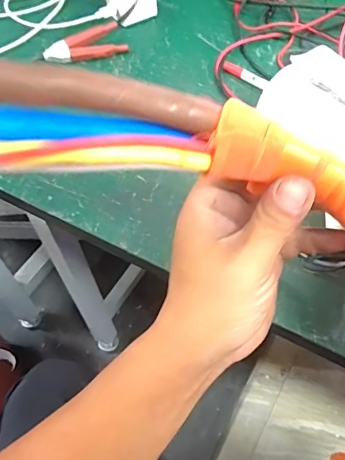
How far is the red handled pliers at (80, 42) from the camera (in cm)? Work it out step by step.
Edges: (42, 57), (128, 47)
Physical size across the view ≈ 9.7 cm
Size in the image = √((128 - 42)² + (57 - 47)²) = 87 px
Focal length ≈ 450 px
Depth = focal length × physical size / size in the image = 450 × 9.7 / 87 = 50.2 cm
